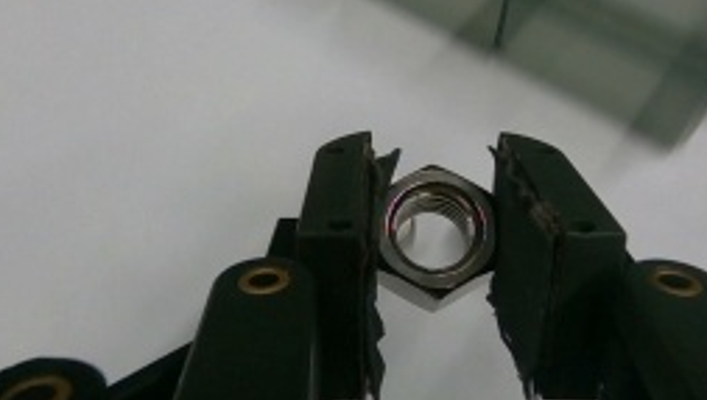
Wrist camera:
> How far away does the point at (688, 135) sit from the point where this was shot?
170mm.
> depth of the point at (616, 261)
70mm.
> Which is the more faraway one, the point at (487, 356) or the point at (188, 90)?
The point at (188, 90).
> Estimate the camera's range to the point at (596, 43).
164mm.
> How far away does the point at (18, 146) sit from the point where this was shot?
188mm.
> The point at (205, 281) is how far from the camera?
165mm.
